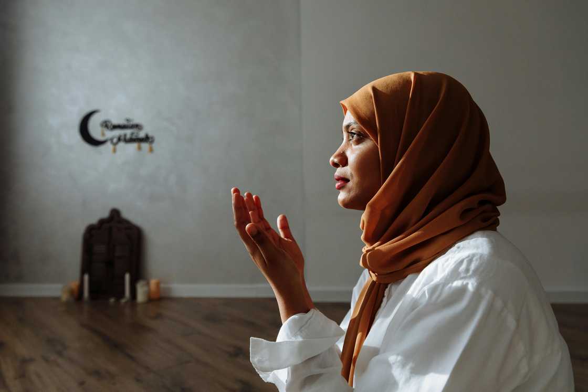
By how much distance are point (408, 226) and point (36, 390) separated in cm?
210

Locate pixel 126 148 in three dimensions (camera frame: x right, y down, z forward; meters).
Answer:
(-1.60, -0.45, 4.49)

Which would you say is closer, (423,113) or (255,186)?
(423,113)

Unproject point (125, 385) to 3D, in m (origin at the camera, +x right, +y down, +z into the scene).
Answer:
(-0.82, 0.93, 2.29)

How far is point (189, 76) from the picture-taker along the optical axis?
441 cm

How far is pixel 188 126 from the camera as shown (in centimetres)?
441

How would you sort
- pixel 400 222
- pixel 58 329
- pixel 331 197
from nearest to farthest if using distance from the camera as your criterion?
pixel 400 222
pixel 58 329
pixel 331 197

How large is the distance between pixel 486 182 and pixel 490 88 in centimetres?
316

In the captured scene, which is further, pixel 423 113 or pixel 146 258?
pixel 146 258

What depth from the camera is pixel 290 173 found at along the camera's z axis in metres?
4.31

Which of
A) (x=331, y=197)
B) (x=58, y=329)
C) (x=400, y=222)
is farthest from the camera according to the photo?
(x=331, y=197)

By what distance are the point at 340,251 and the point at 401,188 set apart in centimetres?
309

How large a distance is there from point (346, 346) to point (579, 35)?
3855 millimetres

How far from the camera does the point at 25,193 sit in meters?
4.56

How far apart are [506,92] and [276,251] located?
351 cm

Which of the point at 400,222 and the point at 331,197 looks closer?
the point at 400,222

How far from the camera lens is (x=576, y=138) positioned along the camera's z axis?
3.79 m

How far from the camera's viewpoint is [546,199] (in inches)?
150

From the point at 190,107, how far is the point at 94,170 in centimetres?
111

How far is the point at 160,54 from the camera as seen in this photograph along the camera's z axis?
14.5 ft

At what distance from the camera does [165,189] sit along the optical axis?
4.44m

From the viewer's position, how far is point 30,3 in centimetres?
455

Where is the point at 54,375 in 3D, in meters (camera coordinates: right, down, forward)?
(-1.24, 0.93, 2.43)
